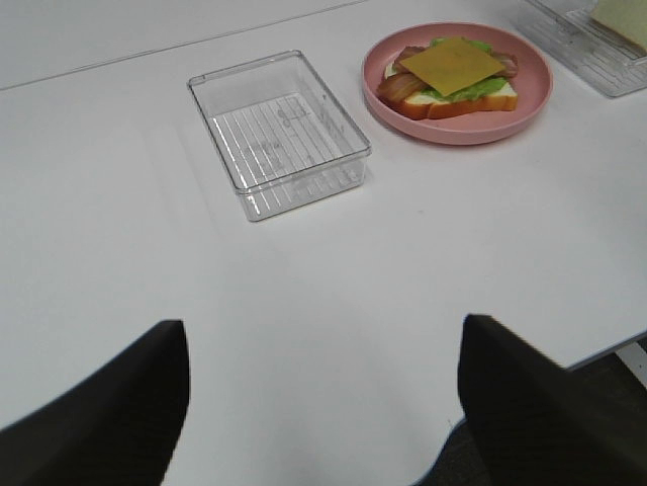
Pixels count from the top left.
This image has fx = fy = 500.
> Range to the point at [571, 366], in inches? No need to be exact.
15 inches.
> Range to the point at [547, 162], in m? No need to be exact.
0.51 metres.
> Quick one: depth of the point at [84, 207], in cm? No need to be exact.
49 centimetres.
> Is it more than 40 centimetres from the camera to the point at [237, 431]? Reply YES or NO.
NO.
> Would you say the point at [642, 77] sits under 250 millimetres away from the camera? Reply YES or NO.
NO.
